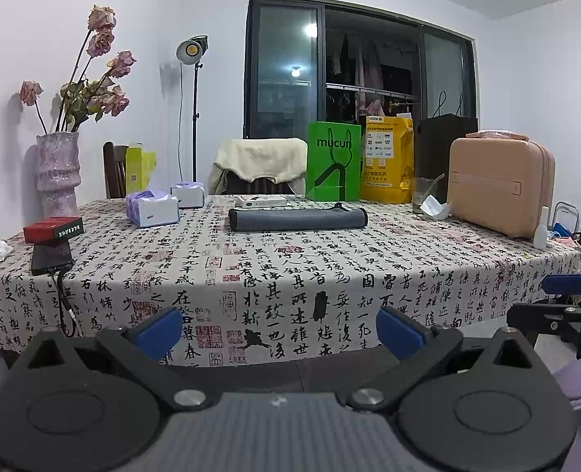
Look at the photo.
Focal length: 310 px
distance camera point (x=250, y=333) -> 0.384 m
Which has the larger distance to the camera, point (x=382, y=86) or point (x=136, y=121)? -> point (x=382, y=86)
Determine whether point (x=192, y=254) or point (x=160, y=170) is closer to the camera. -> point (x=192, y=254)
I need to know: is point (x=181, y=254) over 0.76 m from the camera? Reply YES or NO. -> NO
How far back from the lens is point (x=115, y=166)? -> 1.080 m
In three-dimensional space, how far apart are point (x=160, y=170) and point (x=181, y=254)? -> 1.538 m
